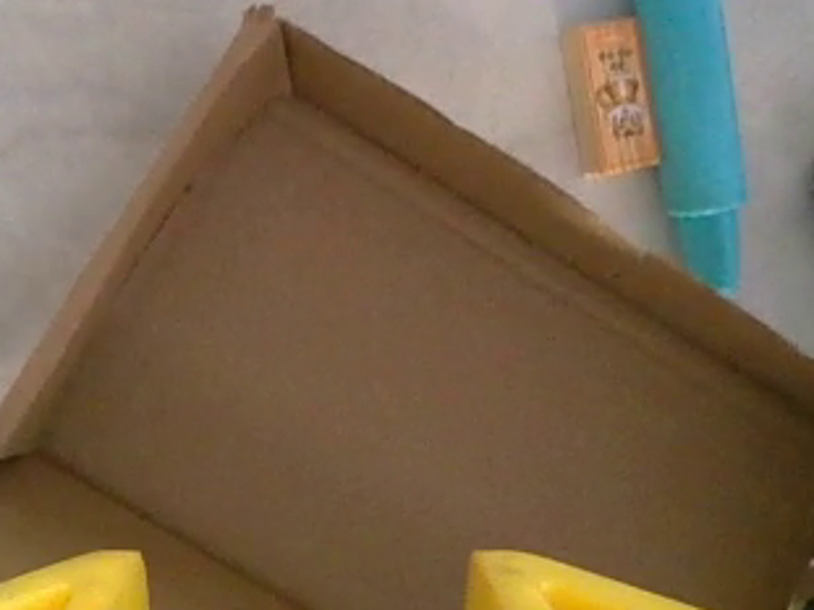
<question>the small tan wooden block, width
In centimeters, please. Digits only.</question>
<answer>3.2</answer>
<question>Can you estimate how long the small tan wooden block is, in centimeters? Digits only.</question>
<answer>6.1</answer>
